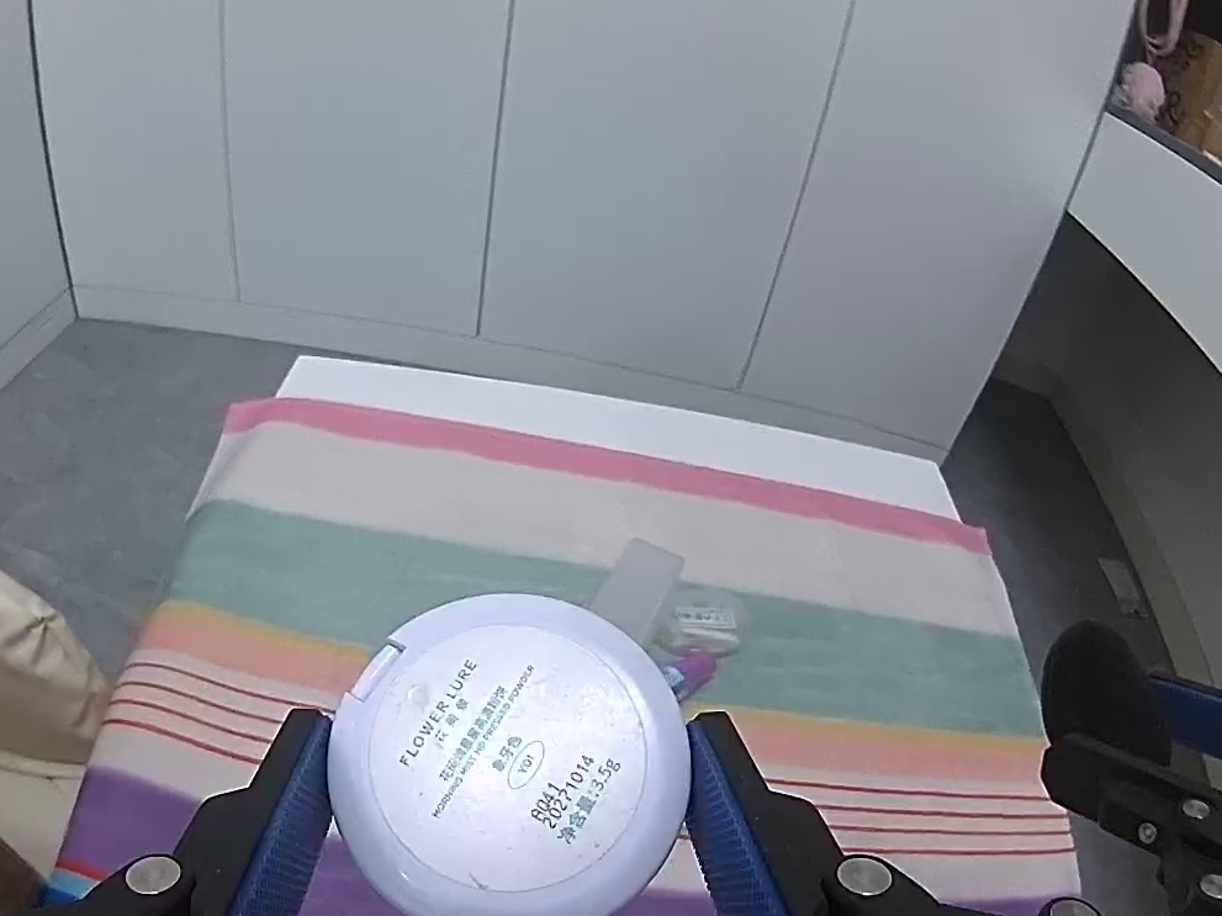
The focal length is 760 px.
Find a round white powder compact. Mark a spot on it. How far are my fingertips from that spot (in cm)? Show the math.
Where the fingertips would meet: at (502, 732), depth ≈ 13.1 cm
Round white powder compact: at (511, 768), depth ≈ 10.4 cm
Ahead = object depth - fingertip depth = 10.4 - 13.1 = -2.7 cm
Right of the fingertips ≈ 0.1 cm
Down from the fingertips ≈ -0.2 cm
Straight-line distance = sqrt(ahead^2 + right^2 + down^2) = sqrt((-2.7)^2 + 0.1^2 + (-0.2)^2) = 2.7 cm
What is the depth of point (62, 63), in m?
1.01
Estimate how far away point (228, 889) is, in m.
0.07
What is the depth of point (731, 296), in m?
1.15
